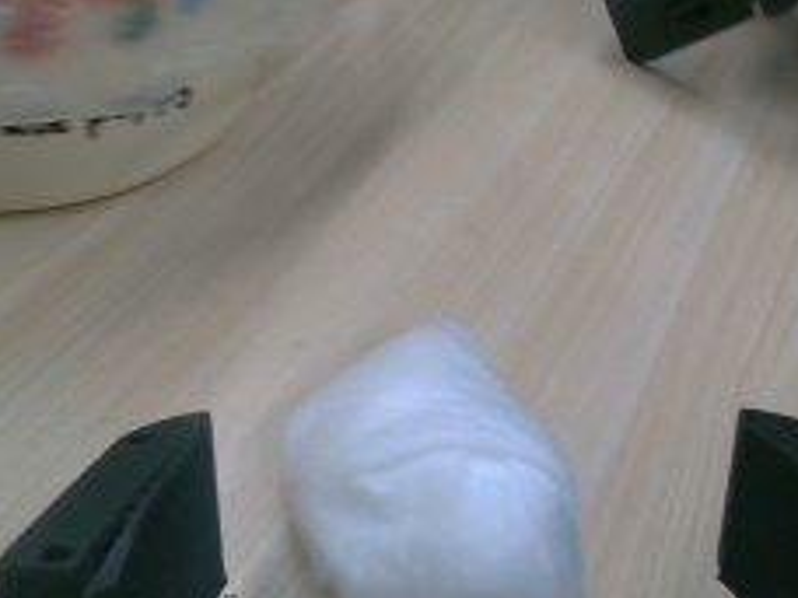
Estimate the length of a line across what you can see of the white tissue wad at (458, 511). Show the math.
Real size ≈ 4.2 cm
Endpoints: (332, 588), (557, 453)
Size in the image = √((557 - 332)² + (588 - 453)²) = 262 px
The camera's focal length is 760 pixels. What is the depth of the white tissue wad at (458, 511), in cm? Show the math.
Distance from the camera = focal length · real size / size in the image = 760 · 4.2 / 262 = 12.2 cm
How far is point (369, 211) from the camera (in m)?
0.188
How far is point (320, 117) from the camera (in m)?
0.204
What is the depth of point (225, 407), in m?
0.150
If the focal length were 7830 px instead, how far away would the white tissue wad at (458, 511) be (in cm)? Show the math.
Distance from the camera = focal length · real size / size in the image = 7830 · 4.2 / 262 = 125.5 cm
